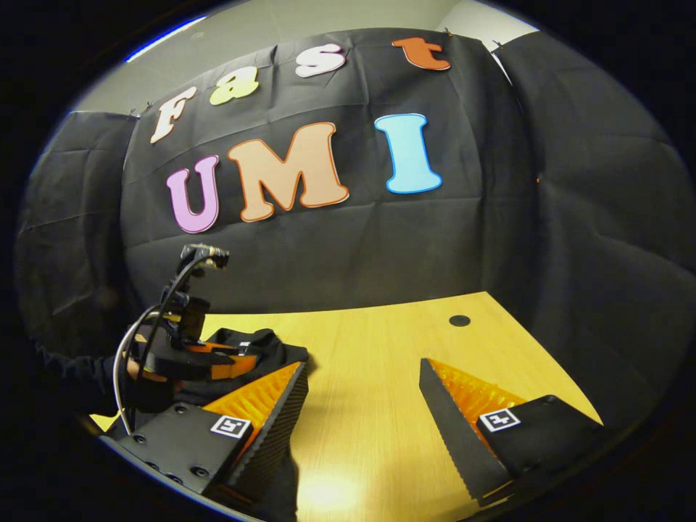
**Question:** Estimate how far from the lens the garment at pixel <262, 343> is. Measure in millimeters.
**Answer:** 510 mm.

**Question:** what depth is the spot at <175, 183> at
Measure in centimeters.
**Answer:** 72.8 cm.

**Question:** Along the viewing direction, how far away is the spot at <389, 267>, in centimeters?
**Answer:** 72.0 cm.

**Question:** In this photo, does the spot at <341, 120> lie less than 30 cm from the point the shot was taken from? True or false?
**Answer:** False.

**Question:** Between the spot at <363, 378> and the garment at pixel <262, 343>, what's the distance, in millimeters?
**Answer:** 266 mm.

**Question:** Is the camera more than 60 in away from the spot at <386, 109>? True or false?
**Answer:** False.

